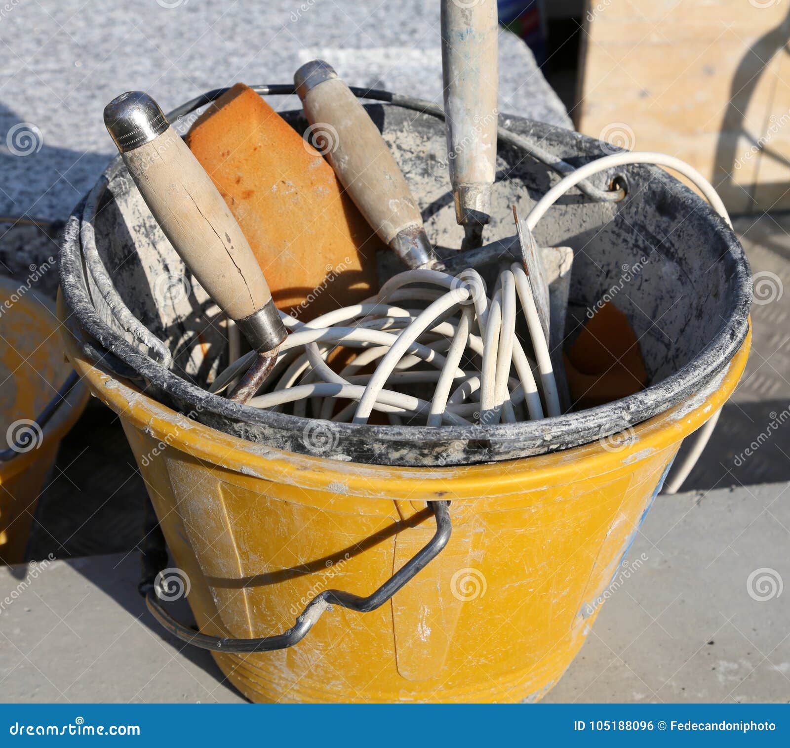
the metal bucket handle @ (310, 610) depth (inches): 20.6
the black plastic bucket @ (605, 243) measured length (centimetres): 35.6
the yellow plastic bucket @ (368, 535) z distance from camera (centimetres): 50.7
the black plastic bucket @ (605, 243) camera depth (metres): 0.666
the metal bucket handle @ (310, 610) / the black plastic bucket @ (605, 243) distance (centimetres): 27.6
